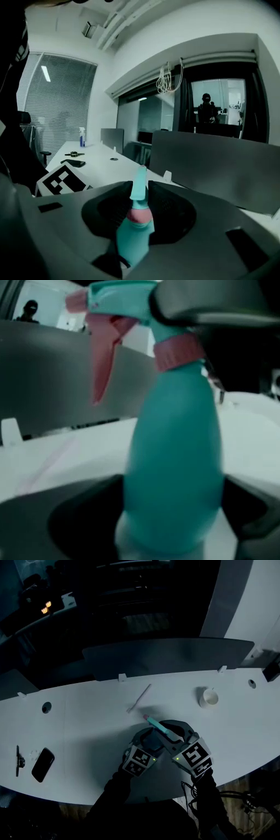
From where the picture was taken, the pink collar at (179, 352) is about 6.1 centimeters away.
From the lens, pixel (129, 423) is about 41.6 centimeters away.
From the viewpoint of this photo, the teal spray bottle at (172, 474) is 5.5 centimeters away.
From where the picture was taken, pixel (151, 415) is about 6.2 centimeters away.
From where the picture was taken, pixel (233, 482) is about 5.7 centimeters away.
